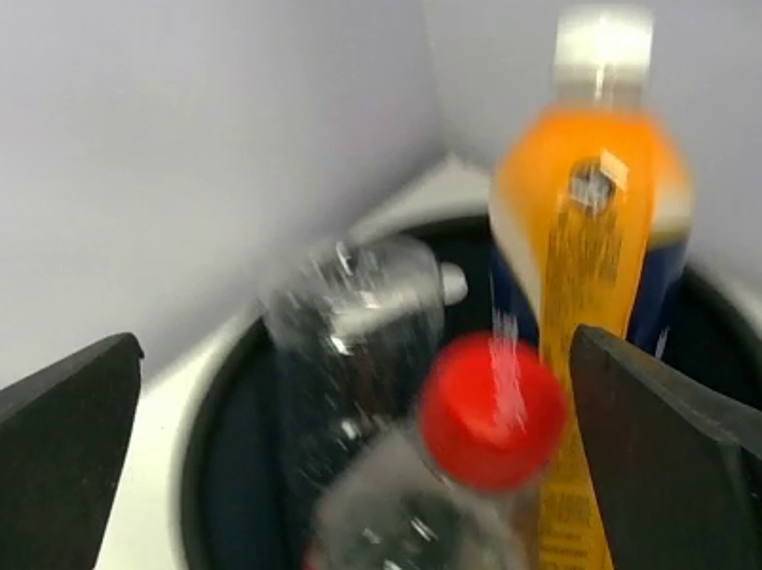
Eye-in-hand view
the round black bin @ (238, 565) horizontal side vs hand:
left
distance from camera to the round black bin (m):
0.245
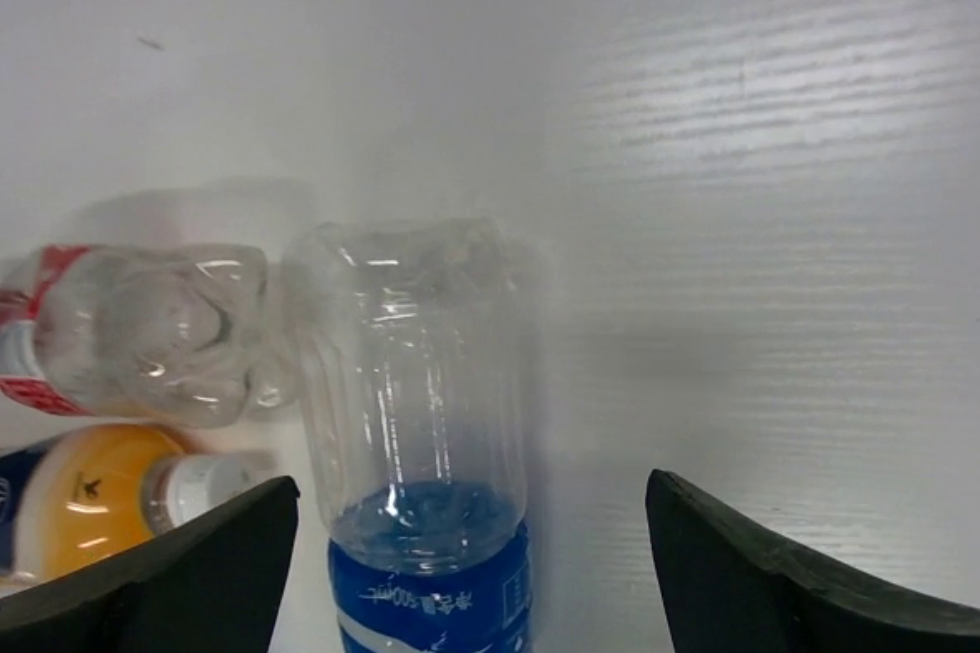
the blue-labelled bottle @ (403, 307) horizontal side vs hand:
left
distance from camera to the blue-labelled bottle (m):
0.229
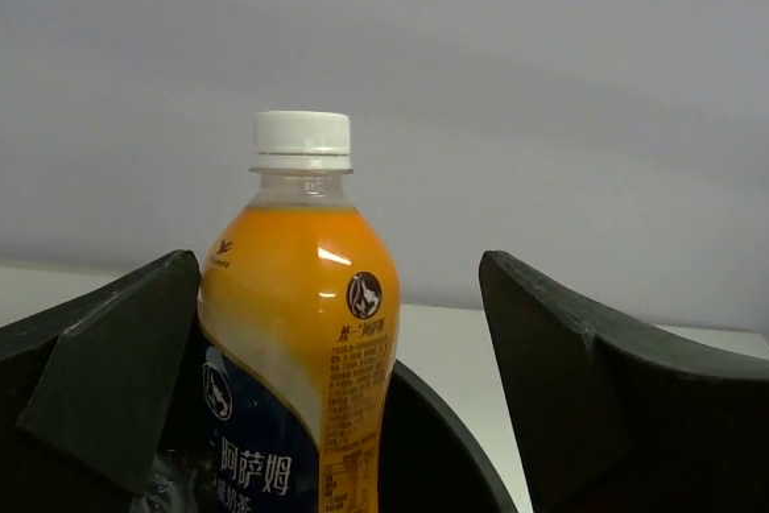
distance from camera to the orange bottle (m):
0.124
